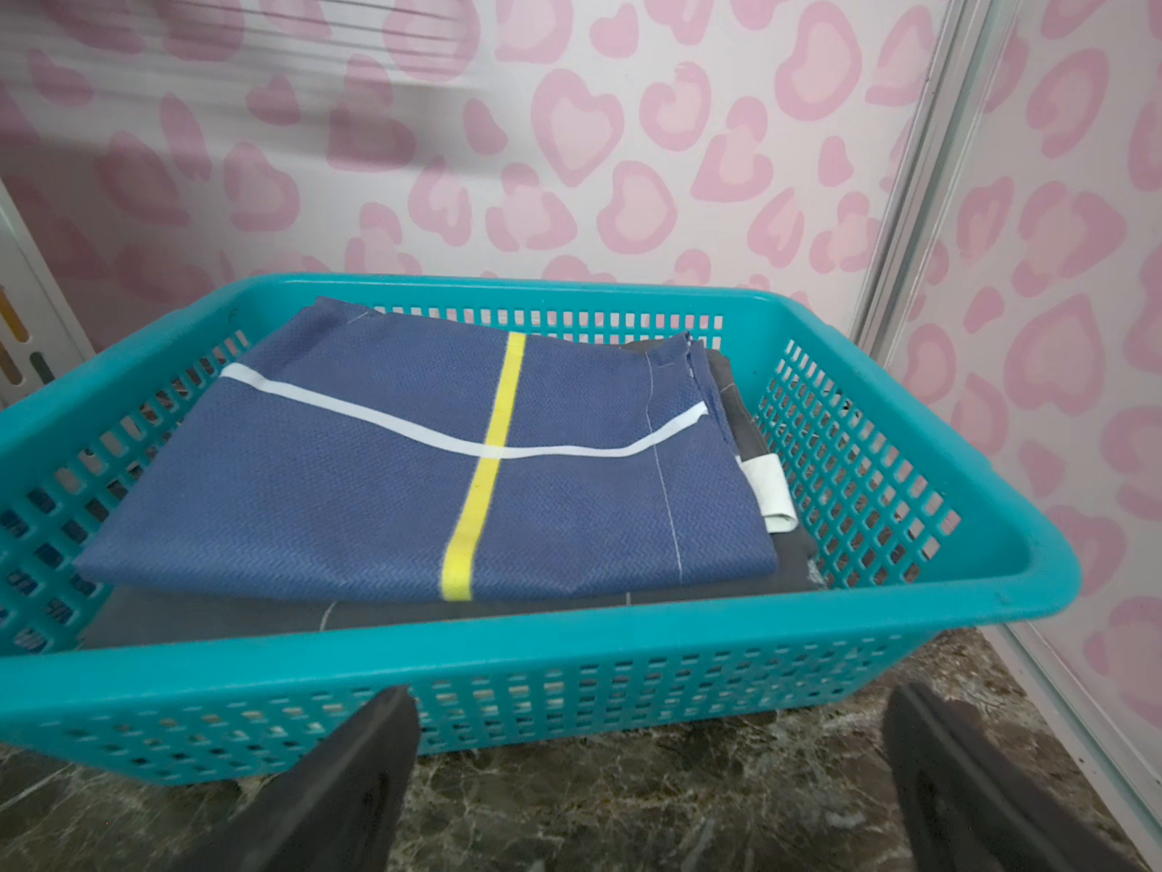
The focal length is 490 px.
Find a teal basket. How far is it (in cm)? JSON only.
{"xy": [939, 552], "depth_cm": 19.6}
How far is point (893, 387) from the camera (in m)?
0.243
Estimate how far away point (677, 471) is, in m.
0.194
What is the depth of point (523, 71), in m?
0.377
